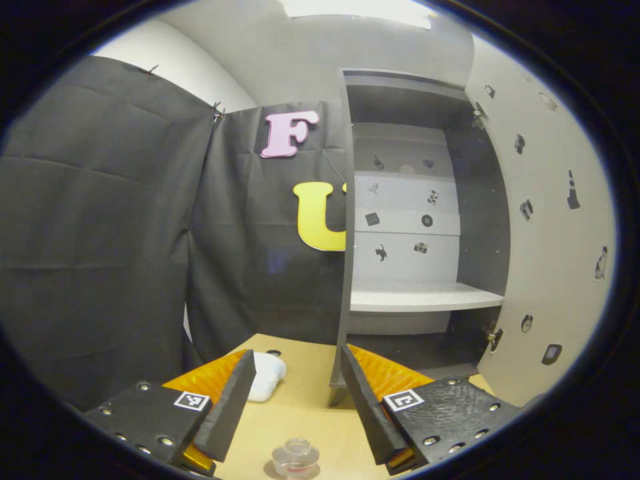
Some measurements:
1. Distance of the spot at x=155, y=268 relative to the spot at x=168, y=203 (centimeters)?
I'd say 34.7 centimeters.
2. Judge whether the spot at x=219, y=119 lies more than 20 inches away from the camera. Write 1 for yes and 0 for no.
1
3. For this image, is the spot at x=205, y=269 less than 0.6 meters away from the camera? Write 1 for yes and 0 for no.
0
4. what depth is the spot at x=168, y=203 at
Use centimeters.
About 79.4 centimeters.
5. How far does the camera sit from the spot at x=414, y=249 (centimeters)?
The camera is 62.0 centimeters from the spot at x=414, y=249.
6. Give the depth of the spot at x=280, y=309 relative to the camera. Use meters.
That's 0.877 meters.
